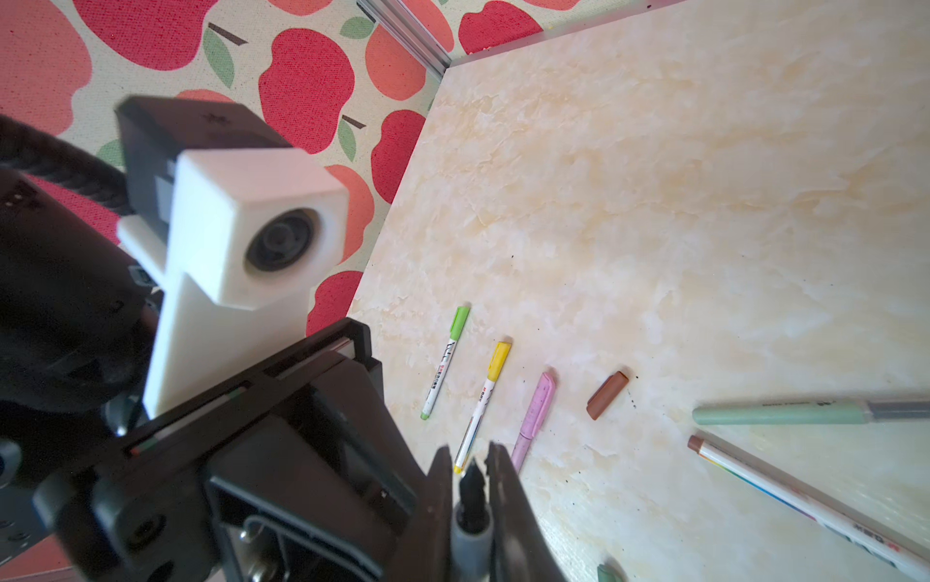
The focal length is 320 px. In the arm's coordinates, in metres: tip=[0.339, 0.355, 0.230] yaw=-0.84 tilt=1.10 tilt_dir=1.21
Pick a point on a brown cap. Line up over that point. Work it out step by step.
Brown cap: at (615, 382)
Where the gripper would land: (662, 449)
Gap right in the image ≈ -0.022 m
Gap up in the image ≈ 0.046 m
Image right, in the arm's axes = (cos(yaw), sin(yaw)) = (cos(-0.84), sin(-0.84)) = (0.667, -0.745)
Image up, in the arm's axes = (-sin(yaw), cos(yaw)) = (0.745, 0.667)
Move = gap right × image right + gap up × image up = -0.022 × (0.667, -0.745) + 0.046 × (0.745, 0.667) = (0.020, 0.047) m
Target = tip + move = (0.339, 0.355) + (0.020, 0.047) = (0.359, 0.402) m
Length of the move = √(0.020² + 0.047²) = 0.051 m
Lined up to begin with (within 0.02 m)? 0.051 ≥ 0.02, so no
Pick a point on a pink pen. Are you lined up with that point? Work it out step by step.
Pink pen: at (544, 393)
Where the gripper would land: (662, 449)
Gap right in the image ≈ -0.086 m
Gap up in the image ≈ 0.045 m
Image right, in the arm's axes = (cos(yaw), sin(yaw)) = (cos(-0.84), sin(-0.84)) = (0.667, -0.745)
Image up, in the arm's axes = (-sin(yaw), cos(yaw)) = (0.745, 0.667)
Move = gap right × image right + gap up × image up = -0.086 × (0.667, -0.745) + 0.045 × (0.745, 0.667) = (-0.024, 0.094) m
Target = tip + move = (0.339, 0.355) + (-0.024, 0.094) = (0.315, 0.449) m
Length of the move = √((-0.024)² + 0.094²) = 0.097 m
Lined up (within 0.02 m)? 0.097 ≥ 0.02, so no
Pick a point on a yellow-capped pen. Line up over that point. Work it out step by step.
Yellow-capped pen: at (502, 350)
Where the gripper would land: (662, 449)
Gap right in the image ≈ -0.132 m
Gap up in the image ≈ 0.090 m
Image right, in the arm's axes = (cos(yaw), sin(yaw)) = (cos(-0.84), sin(-0.84)) = (0.667, -0.745)
Image up, in the arm's axes = (-sin(yaw), cos(yaw)) = (0.745, 0.667)
Move = gap right × image right + gap up × image up = -0.132 × (0.667, -0.745) + 0.090 × (0.745, 0.667) = (-0.021, 0.158) m
Target = tip + move = (0.339, 0.355) + (-0.021, 0.158) = (0.318, 0.513) m
Length of the move = √((-0.021)² + 0.158²) = 0.159 m
Lined up to begin with (within 0.02 m)? 0.159 ≥ 0.02, so no
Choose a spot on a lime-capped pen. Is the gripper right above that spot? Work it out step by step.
Lime-capped pen: at (463, 310)
Where the gripper would land: (662, 449)
Gap right in the image ≈ -0.189 m
Gap up in the image ≈ 0.146 m
Image right, in the arm's axes = (cos(yaw), sin(yaw)) = (cos(-0.84), sin(-0.84)) = (0.667, -0.745)
Image up, in the arm's axes = (-sin(yaw), cos(yaw)) = (0.745, 0.667)
Move = gap right × image right + gap up × image up = -0.189 × (0.667, -0.745) + 0.146 × (0.745, 0.667) = (-0.017, 0.238) m
Target = tip + move = (0.339, 0.355) + (-0.017, 0.238) = (0.322, 0.593) m
Length of the move = √((-0.017)² + 0.238²) = 0.239 m
Lined up (within 0.02 m)? 0.239 ≥ 0.02, so no
